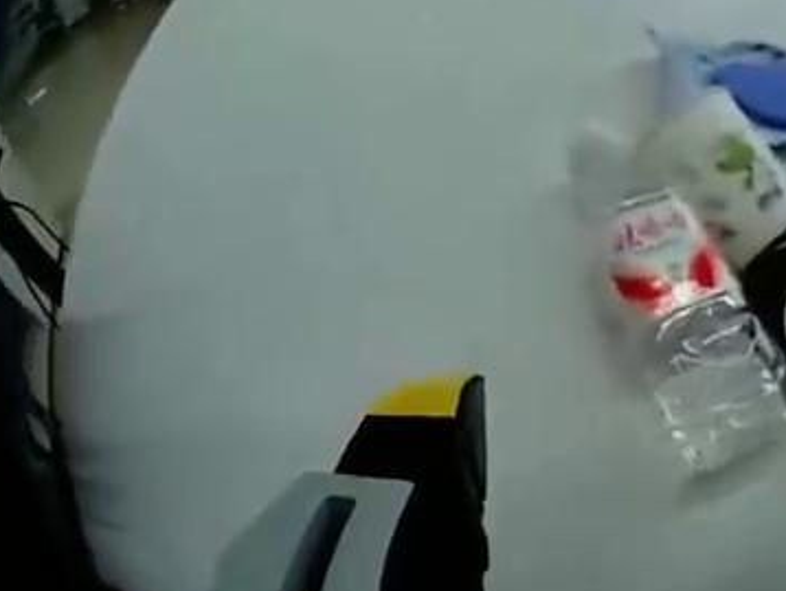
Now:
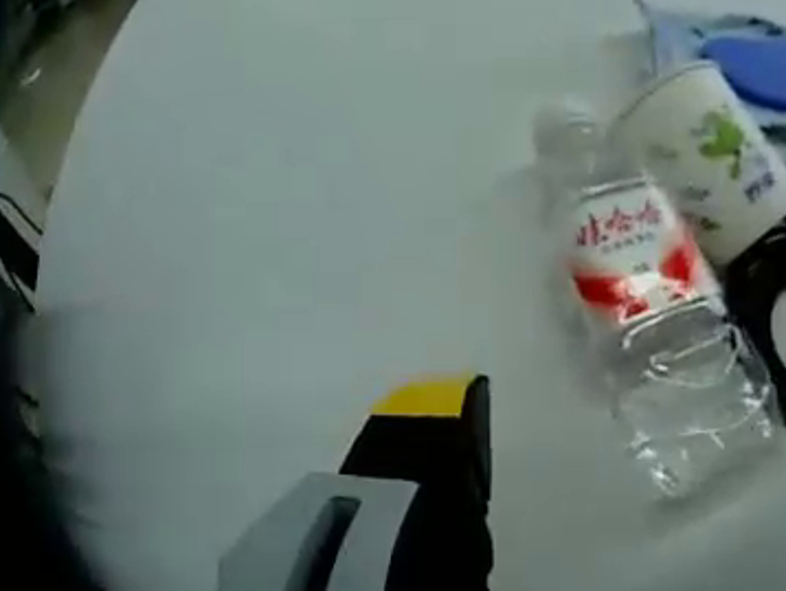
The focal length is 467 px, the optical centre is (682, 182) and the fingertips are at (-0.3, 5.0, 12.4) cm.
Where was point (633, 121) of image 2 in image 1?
[655, 143]
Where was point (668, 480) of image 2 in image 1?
[697, 458]
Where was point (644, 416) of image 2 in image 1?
[674, 402]
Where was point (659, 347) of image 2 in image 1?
[688, 334]
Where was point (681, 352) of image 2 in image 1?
[708, 338]
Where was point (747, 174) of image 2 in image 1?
[759, 187]
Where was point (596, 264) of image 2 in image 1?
[633, 265]
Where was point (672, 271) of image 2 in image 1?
[698, 270]
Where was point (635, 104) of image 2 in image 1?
[656, 127]
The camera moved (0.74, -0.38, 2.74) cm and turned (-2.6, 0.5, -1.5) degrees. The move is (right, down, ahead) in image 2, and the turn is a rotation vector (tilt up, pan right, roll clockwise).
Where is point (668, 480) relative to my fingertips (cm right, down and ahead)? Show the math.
Same point in image 1: (697, 458)
Lens distortion: too large to triangulate
Depth: about 16.4 cm
Right of the camera: about -0.6 cm
Down from the camera: about 12.2 cm
Offset = (right, down, depth) - fingertips = (-0.6, 12.2, 16.4) - (-0.3, 5.0, 12.4) = (-0.3, 7.2, 4.0) cm
Between the fingers? no
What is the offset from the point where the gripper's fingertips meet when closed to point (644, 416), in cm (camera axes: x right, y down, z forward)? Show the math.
Same point in image 1: (674, 402)
Lens distortion: significant, but it mostly cancels in the depth
With the camera's turn undone = (674, 402) rotated by (2.6, -0.5, 1.5) degrees = (665, 376)
Disparity in y = 376 - 416 = -40 px
Pixels from centre = 376 - 182 = 194 px
Depth = (focal length * move down - pixels from centre * move ahead) / disparity = (467 * (-0.38) - 194 * 2.74) / (-40) = (-177.46 - 531.56) / (-40) = -709.02 / (-40) = 17.7 cm
Right of the camera: about -1.6 cm
Down from the camera: about 9.7 cm
Offset = (right, down, depth) - fingertips = (-1.6, 9.7, 17.7) - (-0.3, 5.0, 12.4) = (-1.3, 4.7, 5.3) cm
Between the fingers? no
